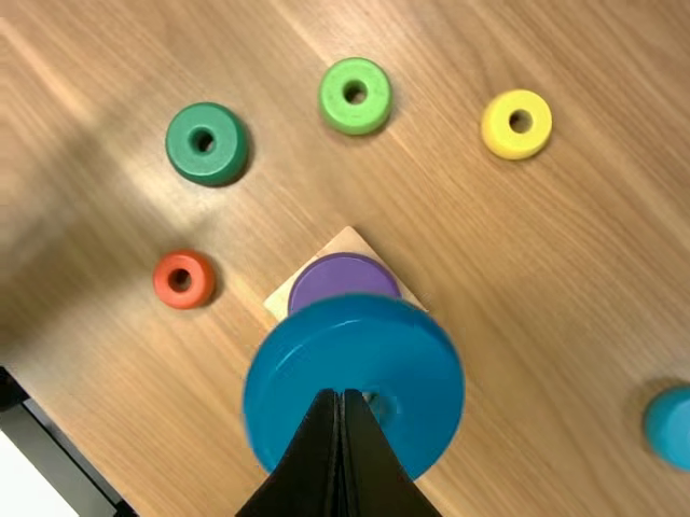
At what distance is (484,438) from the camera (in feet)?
1.05

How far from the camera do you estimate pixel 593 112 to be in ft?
1.01

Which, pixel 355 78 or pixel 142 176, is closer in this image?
pixel 355 78

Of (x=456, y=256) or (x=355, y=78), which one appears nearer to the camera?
(x=355, y=78)

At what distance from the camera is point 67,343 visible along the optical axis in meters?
0.32

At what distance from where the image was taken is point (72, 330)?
0.32 m

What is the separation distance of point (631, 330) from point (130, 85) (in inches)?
16.60

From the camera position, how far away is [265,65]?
0.31m

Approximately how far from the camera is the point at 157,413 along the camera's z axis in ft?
1.05

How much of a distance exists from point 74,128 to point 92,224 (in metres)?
0.07

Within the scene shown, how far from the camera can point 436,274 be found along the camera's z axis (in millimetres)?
315

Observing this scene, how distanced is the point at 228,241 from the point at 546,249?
239 millimetres

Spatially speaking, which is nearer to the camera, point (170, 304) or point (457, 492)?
point (170, 304)

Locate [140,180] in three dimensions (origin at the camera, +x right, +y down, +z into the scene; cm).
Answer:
(-14.9, -6.1, 31.4)

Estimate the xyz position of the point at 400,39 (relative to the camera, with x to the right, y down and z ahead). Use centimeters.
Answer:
(4.6, -16.4, 30.8)

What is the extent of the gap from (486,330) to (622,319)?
104 mm

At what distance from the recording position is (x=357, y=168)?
0.31 metres
